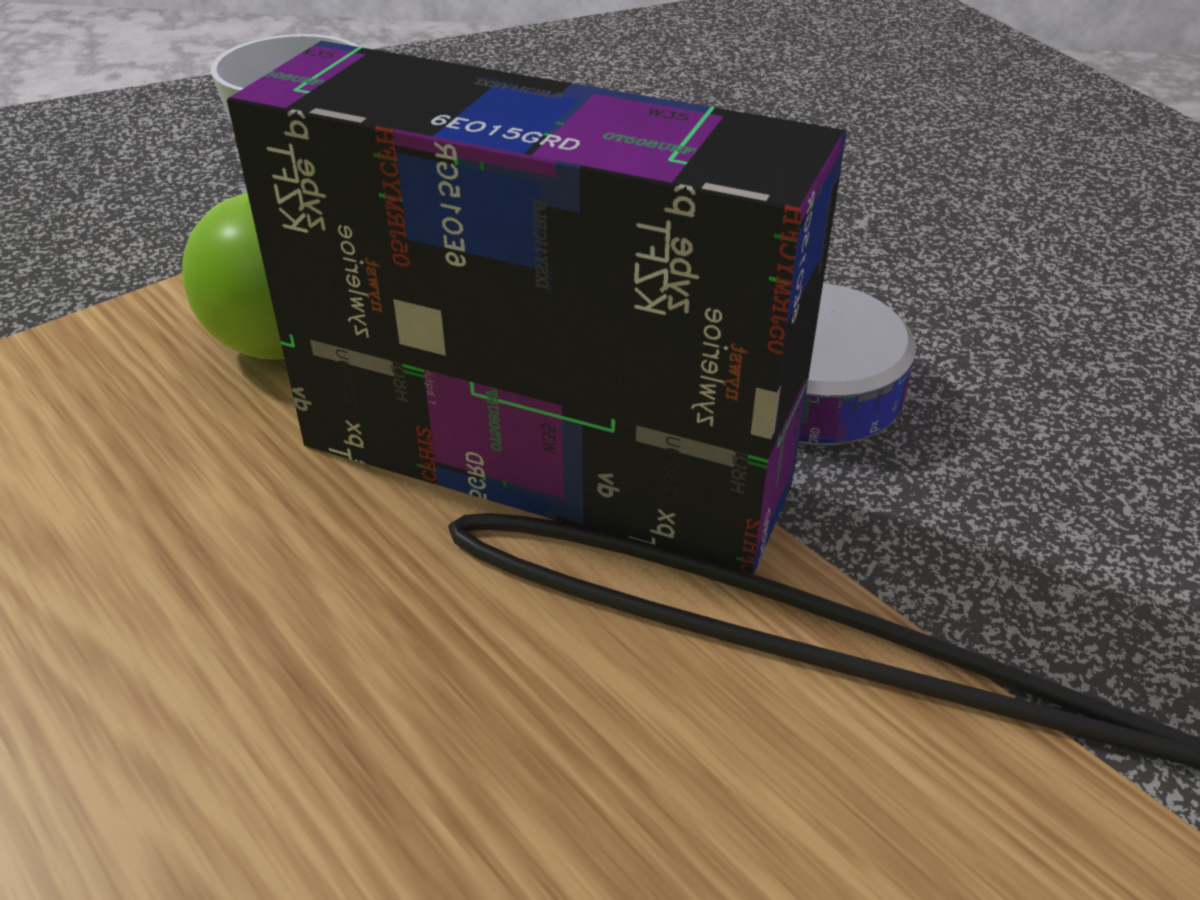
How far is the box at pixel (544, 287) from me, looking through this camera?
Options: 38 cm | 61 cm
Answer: 38 cm
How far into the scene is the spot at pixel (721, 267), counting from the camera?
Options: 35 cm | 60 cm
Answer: 35 cm
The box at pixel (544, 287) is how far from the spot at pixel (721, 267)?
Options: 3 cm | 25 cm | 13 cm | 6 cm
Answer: 6 cm
